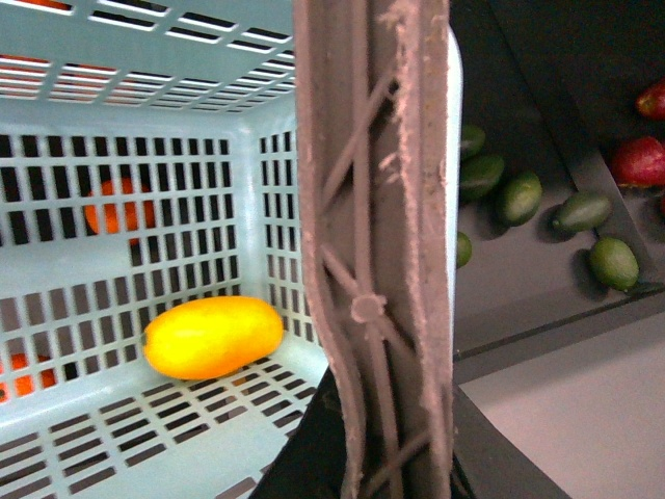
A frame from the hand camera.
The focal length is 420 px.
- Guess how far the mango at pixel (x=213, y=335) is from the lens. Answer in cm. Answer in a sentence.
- Looking through the camera, the mango at pixel (x=213, y=335) is about 29.5 cm away.
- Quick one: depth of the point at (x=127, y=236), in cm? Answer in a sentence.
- From the lens, the point at (x=127, y=236) is about 30.0 cm away.
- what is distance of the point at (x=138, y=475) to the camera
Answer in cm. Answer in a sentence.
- Measured from the camera, the point at (x=138, y=475) is 23.4 cm away.
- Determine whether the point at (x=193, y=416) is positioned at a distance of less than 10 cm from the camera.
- No
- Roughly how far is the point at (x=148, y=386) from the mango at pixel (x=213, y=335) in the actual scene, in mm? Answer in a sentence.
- The mango at pixel (x=213, y=335) lies at a distance from the point at (x=148, y=386) of about 74 mm.
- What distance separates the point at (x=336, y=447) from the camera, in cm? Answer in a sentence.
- In this image, the depth of the point at (x=336, y=447) is roughly 6.6 cm.
